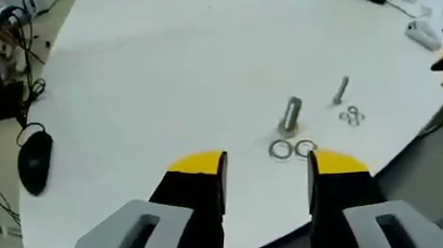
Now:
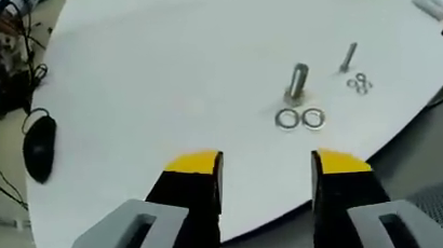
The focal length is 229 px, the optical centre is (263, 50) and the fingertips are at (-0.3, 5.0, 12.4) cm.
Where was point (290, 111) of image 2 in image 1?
[283, 142]
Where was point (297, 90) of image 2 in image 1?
[291, 122]
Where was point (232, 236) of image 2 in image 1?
out of view
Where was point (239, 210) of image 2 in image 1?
[237, 233]
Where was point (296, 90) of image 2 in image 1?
[290, 122]
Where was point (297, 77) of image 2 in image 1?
[291, 110]
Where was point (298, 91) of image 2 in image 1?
[292, 123]
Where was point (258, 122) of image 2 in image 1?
[253, 151]
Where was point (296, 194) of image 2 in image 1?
[292, 217]
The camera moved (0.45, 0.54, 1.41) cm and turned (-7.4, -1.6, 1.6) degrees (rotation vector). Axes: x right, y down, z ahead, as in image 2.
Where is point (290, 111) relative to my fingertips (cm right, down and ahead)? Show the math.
In image 1: (283, 142)
Lens distortion: small
Without the rotation = (283, 142) rotated by (7.4, 1.6, -1.6) degrees = (291, 109)
Disparity in y = 109 - 111 = -2 px, too small to triangulate
Estimated depth ≈ 31.9 cm
Right of the camera ≈ 3.8 cm
Down from the camera ≈ 8.8 cm
Offset = (right, down, depth) - fingertips = (3.8, 8.8, 31.9) - (-0.3, 5.0, 12.4) = (4.1, 3.8, 19.5) cm
Between the fingers? no
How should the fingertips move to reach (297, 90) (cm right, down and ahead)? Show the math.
In image 1: (291, 122)
Lens distortion: small
Without the rotation = (291, 122) rotated by (7.4, 1.6, -1.6) degrees = (298, 90)
Disparity in x = 298 - 297 = 1 px, too small to triangulate
Estimated depth ≈ 31.0 cm
Right of the camera = (x - centre x) · depth / focal length = (297 - 263) · 31.0 / 229 = 4.6 cm
Down from the camera = (y - centre y) · depth / focal length = (90 - 50) · 31.0 / 229 = 5.4 cm
Offset = (right, down, depth) - fingertips = (4.6, 5.4, 31.0) - (-0.3, 5.0, 12.4) = (4.9, 0.4, 18.6) cm
Between the fingers? no
